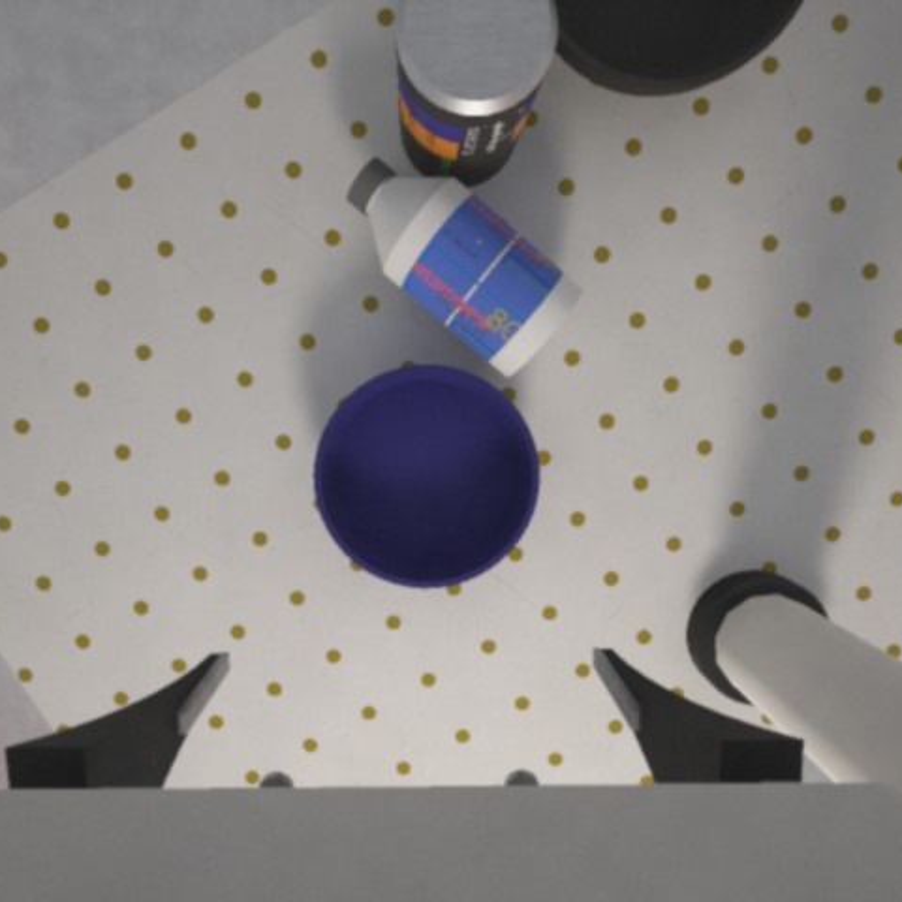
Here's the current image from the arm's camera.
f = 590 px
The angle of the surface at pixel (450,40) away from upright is 90°.
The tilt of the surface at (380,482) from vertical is 90°.
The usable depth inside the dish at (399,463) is 3.6 centimeters.
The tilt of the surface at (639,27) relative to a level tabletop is 0°.
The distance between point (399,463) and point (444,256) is 13.8 centimeters.
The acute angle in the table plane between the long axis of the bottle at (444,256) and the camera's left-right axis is 40°.
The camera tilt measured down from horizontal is 83°.
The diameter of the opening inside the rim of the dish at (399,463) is 12.9 centimeters.
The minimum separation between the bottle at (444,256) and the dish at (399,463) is 1.0 centimeters.
